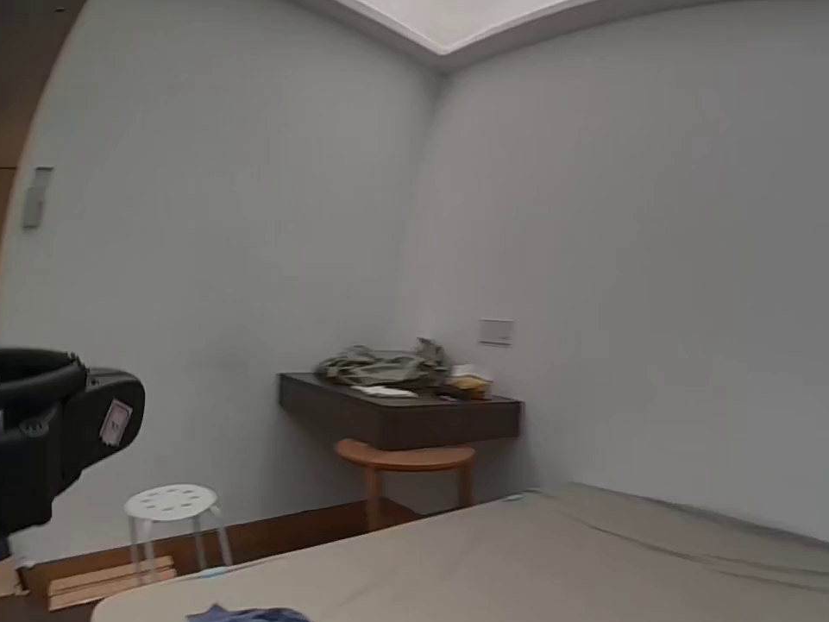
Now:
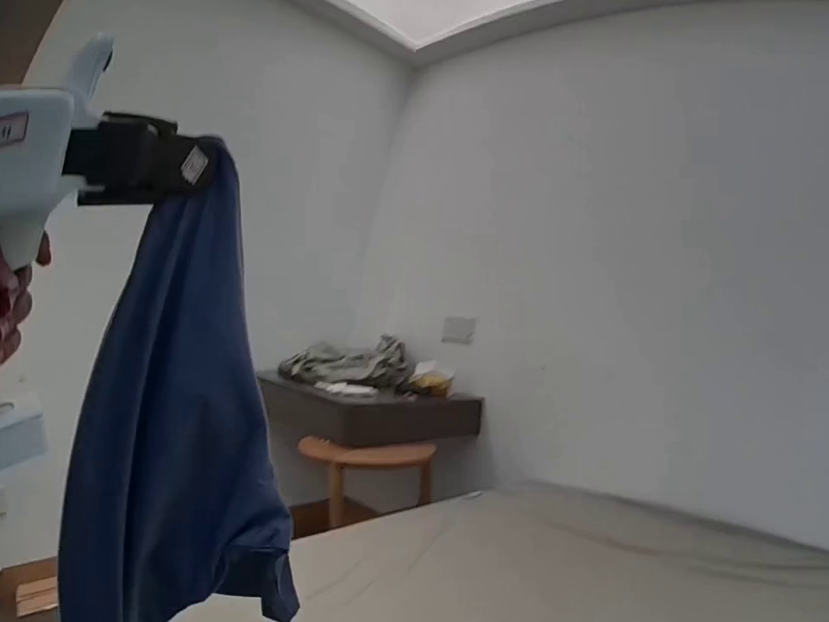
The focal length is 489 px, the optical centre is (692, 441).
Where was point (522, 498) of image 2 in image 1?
[562, 501]
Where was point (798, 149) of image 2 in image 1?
out of view
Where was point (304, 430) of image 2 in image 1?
[341, 433]
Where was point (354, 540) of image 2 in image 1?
[392, 542]
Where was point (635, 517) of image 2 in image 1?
[677, 521]
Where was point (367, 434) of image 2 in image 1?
[405, 436]
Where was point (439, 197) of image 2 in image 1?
[476, 199]
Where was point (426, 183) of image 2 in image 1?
[463, 186]
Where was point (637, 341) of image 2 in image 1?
[679, 342]
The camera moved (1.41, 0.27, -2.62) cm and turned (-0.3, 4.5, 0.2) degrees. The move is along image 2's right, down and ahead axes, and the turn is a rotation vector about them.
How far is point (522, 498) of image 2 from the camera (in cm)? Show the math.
Match in image 1: (562, 501)
Lens distortion: small
Corrected for the turn = (562, 501) rotated by (0.3, -4.5, -0.2) degrees = (520, 500)
Parallax in x = 520 − 522 = -2 px, too small to triangulate
Estimated depth ≈ 145.6 cm
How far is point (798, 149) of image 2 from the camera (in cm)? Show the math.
Match in image 1: out of view, so can't triangulate
Estimated depth ≈ 132.6 cm
